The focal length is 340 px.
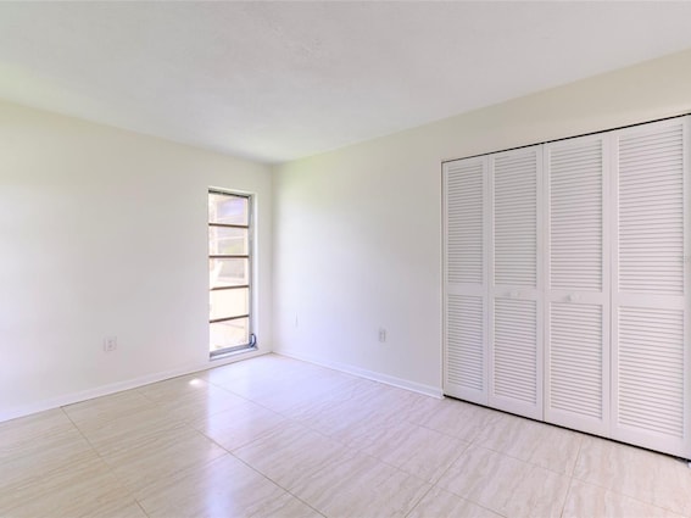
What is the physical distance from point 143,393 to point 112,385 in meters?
0.28

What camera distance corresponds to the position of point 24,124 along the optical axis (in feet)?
8.49

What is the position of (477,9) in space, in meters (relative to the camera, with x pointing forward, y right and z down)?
(1.68, 0.63, -1.20)

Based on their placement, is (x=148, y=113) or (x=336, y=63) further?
(x=148, y=113)

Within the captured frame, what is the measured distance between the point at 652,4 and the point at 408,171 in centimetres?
182

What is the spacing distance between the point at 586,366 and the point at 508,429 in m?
0.70

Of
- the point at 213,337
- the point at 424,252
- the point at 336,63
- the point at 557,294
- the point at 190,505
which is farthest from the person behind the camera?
the point at 213,337

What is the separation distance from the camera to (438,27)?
1806mm

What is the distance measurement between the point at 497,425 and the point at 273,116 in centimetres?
299

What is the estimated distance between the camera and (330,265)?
3.89m

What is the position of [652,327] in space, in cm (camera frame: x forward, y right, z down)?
(224, 192, 43)

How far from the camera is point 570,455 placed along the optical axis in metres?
2.19

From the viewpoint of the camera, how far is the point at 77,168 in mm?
2853

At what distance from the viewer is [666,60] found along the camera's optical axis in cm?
216

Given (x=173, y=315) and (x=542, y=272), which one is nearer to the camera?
(x=542, y=272)

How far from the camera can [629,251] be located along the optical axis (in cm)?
230

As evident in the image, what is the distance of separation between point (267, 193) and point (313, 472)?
3321 mm

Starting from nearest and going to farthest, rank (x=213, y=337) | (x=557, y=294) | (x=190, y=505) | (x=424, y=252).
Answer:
(x=190, y=505) < (x=557, y=294) < (x=424, y=252) < (x=213, y=337)

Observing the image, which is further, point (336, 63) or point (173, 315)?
point (173, 315)

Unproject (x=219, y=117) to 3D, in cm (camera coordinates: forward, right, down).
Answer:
(285, -106, -119)

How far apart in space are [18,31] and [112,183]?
150 centimetres

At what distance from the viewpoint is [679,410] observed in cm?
215

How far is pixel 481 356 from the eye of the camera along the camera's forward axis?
9.46ft
